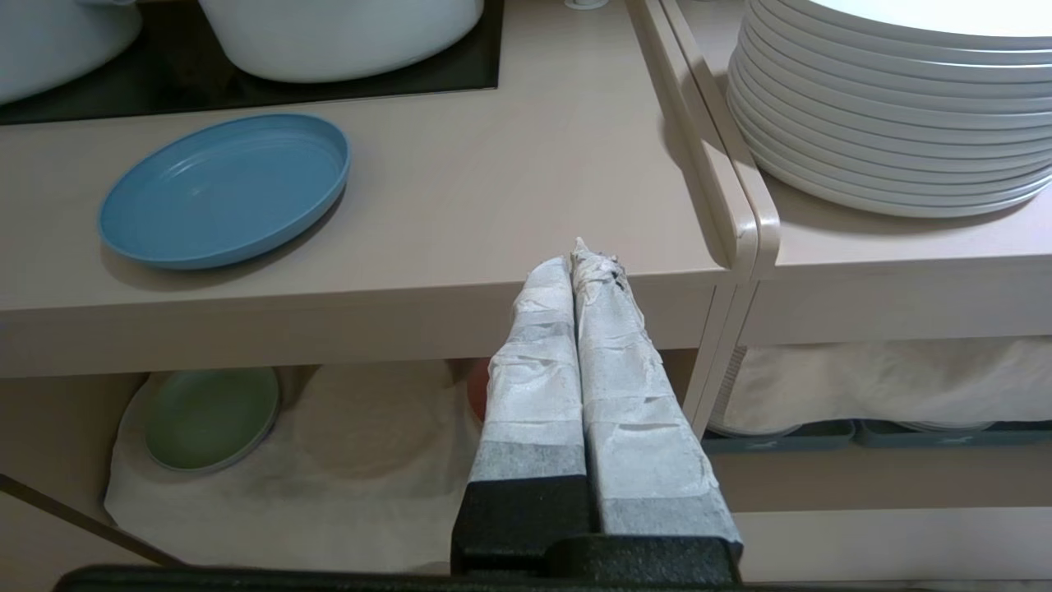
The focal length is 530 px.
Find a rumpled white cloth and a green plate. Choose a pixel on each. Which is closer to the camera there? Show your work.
Rumpled white cloth: pixel (370, 492), depth ~ 71.9 cm
Green plate: pixel (210, 417), depth ~ 79.6 cm
Compare the depths: 71.9 < 79.6
Answer: rumpled white cloth
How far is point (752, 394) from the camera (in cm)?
64.4
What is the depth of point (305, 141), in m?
0.477
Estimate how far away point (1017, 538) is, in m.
0.794
